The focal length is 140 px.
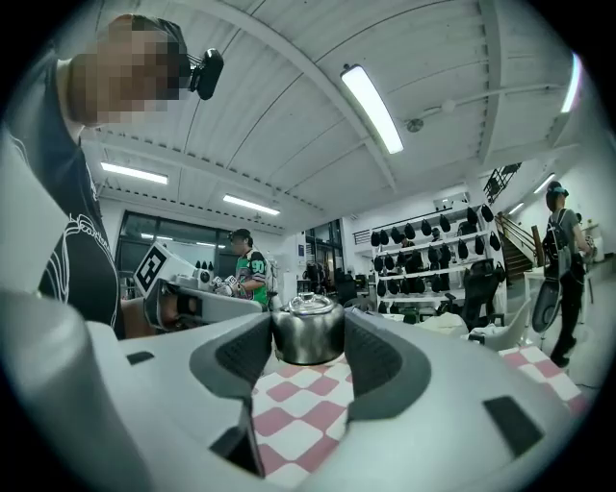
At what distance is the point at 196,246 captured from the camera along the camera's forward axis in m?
3.409

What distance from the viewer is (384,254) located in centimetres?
222.4

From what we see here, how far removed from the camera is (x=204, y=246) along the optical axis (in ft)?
11.702

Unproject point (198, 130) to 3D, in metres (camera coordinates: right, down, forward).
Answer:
(-1.371, -1.446, 1.294)

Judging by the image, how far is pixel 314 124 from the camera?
4.867 ft

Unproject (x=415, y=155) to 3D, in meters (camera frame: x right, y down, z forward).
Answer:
(1.800, -1.480, 1.857)

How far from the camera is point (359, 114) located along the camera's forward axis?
1322 mm

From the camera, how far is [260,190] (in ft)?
8.347

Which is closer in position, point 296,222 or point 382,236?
point 382,236

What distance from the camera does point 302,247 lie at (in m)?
5.510

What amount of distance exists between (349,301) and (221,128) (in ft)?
10.925

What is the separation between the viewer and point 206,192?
2.645 m

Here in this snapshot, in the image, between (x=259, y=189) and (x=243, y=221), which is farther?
(x=243, y=221)

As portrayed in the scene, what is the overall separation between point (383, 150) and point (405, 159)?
51.4 centimetres

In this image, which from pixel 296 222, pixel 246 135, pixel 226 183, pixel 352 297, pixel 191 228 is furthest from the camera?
pixel 296 222

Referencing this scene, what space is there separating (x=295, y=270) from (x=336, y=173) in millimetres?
3677

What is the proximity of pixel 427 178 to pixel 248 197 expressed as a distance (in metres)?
3.806

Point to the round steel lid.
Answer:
[312, 306]
